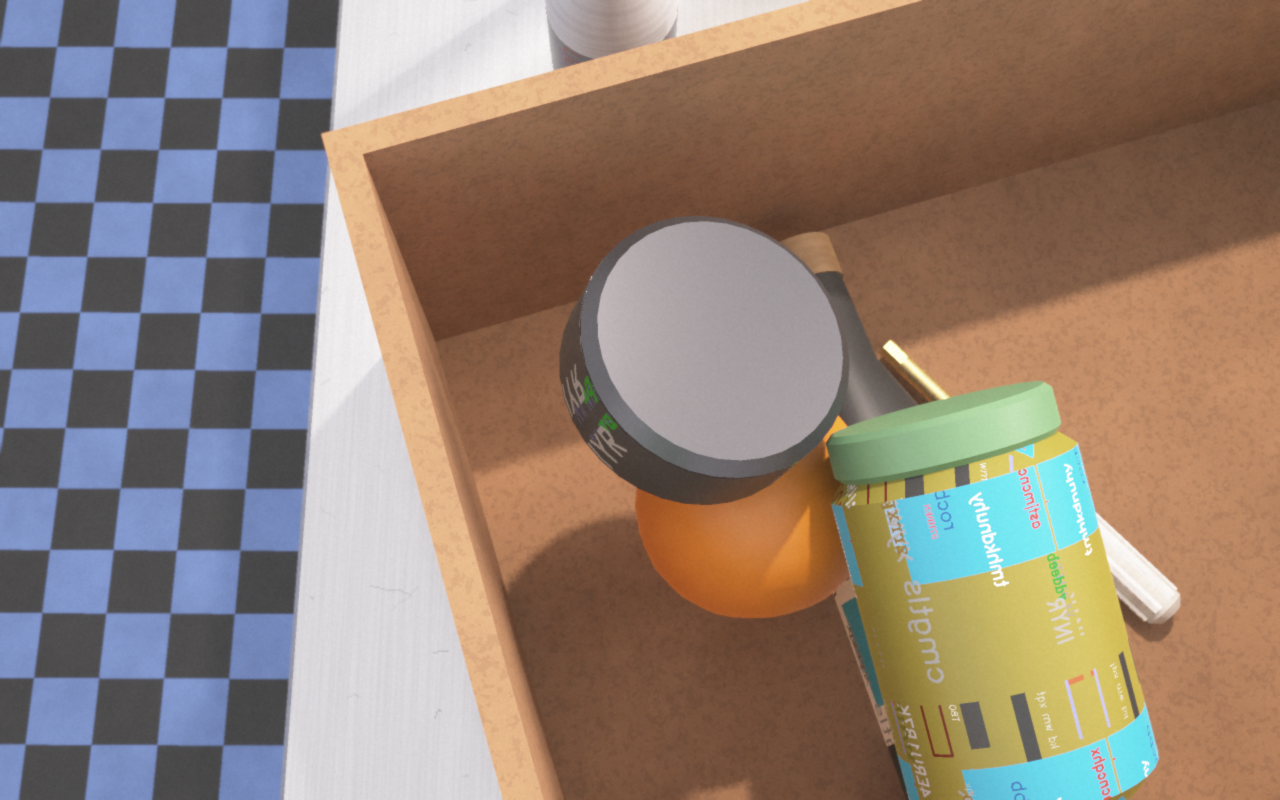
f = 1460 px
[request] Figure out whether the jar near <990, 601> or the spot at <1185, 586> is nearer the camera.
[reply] the jar near <990, 601>
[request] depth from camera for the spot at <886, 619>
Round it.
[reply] roughly 43 centimetres
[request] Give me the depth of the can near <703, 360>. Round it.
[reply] roughly 43 centimetres
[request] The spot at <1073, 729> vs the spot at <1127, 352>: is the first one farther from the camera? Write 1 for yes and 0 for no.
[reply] 0
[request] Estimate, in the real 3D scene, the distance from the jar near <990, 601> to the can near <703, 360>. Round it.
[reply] roughly 11 centimetres
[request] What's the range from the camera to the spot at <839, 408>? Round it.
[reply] roughly 44 centimetres
